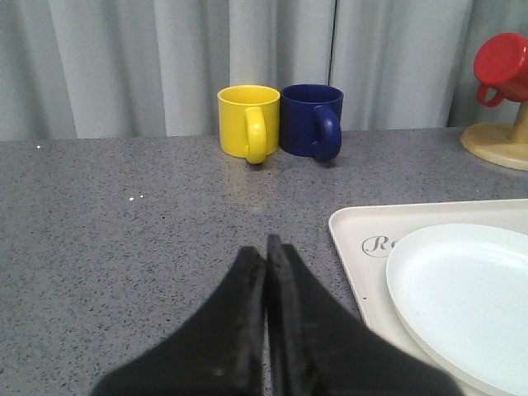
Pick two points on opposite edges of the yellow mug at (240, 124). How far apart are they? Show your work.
Physical size ≈ 8.3 cm
Endpoints: (219, 124), (278, 124)
Size in pixels = 278 − 219 = 59 px
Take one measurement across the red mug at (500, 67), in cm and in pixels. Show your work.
Physical size ≈ 8.9 cm
Endpoints: (500, 34), (500, 102)
Size in pixels = 102 − 34 = 68 px
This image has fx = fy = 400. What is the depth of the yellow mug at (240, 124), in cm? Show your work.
Distance from the camera = focal length × physical size ÷ size in pixels = 400 × 8.3 ÷ 59 = 56.3 cm
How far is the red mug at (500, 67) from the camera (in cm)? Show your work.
Distance from the camera = focal length × physical size ÷ size in pixels = 400 × 8.9 ÷ 68 = 52.4 cm
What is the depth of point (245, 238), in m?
0.417
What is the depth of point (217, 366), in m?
0.061
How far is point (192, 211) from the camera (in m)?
0.459
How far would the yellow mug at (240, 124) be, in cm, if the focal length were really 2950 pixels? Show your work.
Distance from the camera = focal length × physical size ÷ size in pixels = 2950 × 8.3 ÷ 59 = 415.0 cm
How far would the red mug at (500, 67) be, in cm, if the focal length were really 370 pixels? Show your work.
Distance from the camera = focal length × physical size ÷ size in pixels = 370 × 8.9 ÷ 68 = 48.4 cm
